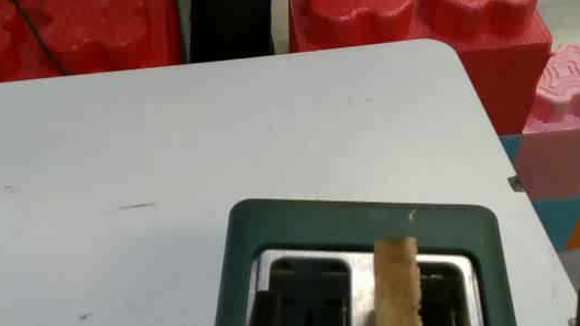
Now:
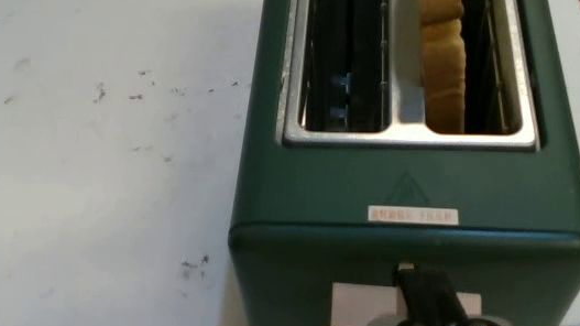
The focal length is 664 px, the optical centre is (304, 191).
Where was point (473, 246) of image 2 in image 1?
out of view
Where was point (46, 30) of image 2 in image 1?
out of view
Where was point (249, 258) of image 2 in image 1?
out of view
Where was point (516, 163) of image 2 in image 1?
out of view
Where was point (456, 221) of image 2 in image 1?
out of view
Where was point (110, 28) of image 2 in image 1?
[53, 256]
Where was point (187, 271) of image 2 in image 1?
out of view
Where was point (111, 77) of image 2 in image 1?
[49, 321]
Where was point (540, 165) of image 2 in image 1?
out of view
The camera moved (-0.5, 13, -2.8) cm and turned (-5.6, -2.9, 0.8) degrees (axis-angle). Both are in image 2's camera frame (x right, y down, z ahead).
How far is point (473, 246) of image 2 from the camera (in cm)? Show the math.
Same point in image 1: out of view, so can't triangulate
Estimated depth ≈ 22.3 cm
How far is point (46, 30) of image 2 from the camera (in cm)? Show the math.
Same point in image 1: out of view, so can't triangulate
Estimated depth ≈ 53.0 cm
